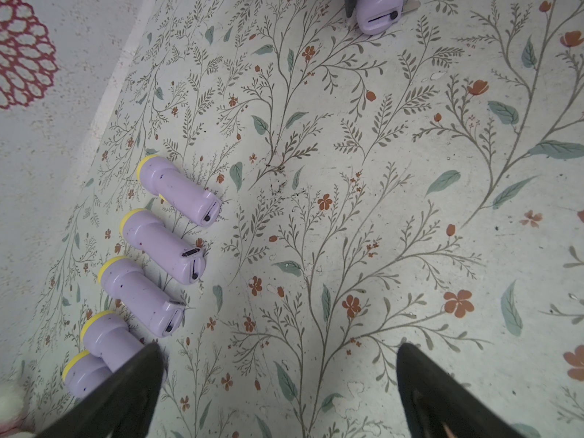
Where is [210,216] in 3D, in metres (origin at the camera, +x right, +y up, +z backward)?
(-0.096, 0.003, -0.284)

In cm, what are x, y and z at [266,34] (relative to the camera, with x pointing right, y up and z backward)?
(-3.3, 21.9, -30.7)

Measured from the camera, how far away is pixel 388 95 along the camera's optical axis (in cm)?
22.4

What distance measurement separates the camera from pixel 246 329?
25.0 cm

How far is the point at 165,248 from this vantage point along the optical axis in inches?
10.77

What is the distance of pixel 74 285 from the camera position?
409 mm

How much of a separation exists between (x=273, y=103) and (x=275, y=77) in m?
0.03

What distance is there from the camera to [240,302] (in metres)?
0.26

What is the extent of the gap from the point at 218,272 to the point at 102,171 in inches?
12.86

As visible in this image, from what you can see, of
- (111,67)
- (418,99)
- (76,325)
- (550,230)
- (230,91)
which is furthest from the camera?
(111,67)

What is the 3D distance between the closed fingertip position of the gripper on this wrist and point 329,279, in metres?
0.13

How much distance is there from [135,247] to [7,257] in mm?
338

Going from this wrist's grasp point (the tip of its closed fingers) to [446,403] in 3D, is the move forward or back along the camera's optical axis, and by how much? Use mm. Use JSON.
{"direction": "back", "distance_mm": 26}

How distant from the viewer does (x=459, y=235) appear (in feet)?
0.60

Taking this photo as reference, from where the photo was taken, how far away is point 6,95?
0.36 metres

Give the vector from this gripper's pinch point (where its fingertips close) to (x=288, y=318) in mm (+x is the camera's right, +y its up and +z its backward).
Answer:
(-1, -38, -136)

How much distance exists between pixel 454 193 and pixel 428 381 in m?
0.15

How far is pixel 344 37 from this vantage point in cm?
25.5

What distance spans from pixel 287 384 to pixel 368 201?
6.65 inches

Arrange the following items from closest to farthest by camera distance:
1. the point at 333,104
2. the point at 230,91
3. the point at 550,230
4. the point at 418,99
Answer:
1. the point at 550,230
2. the point at 418,99
3. the point at 333,104
4. the point at 230,91

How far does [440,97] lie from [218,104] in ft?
0.84

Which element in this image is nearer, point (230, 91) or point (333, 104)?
point (333, 104)

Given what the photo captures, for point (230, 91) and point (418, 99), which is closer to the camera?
point (418, 99)

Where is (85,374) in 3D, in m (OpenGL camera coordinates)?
(-0.253, -0.178, -0.292)

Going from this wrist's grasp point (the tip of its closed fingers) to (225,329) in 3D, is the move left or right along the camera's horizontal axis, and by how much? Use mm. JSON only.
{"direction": "left", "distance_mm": 68}

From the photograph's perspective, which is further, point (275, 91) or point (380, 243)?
point (275, 91)

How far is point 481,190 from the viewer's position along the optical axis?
18.2 cm
